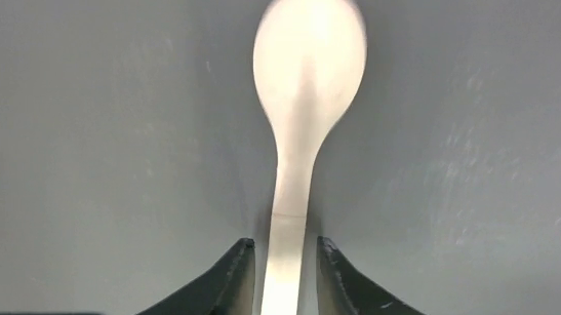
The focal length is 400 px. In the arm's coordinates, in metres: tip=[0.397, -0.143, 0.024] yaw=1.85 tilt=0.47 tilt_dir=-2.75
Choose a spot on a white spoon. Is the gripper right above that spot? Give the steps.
White spoon: at (311, 40)
Spot straight below the gripper: (283, 247)
Gap right in the image ≈ 0.009 m
Gap up in the image ≈ 0.072 m
Image right, in the arm's axes = (cos(yaw), sin(yaw)) = (cos(1.85), sin(1.85)) = (-0.276, 0.961)
Image up, in the arm's axes = (-sin(yaw), cos(yaw)) = (-0.961, -0.276)
Move = gap right × image right + gap up × image up = 0.009 × (-0.276, 0.961) + 0.072 × (-0.961, -0.276) = (-0.072, -0.011) m
Target = tip + move = (0.397, -0.143) + (-0.072, -0.011) = (0.325, -0.154) m
Distance to move = √((-0.072)² + (-0.011)²) = 0.073 m
Lined up (within 0.02 m)? 0.073 ≥ 0.02, so no
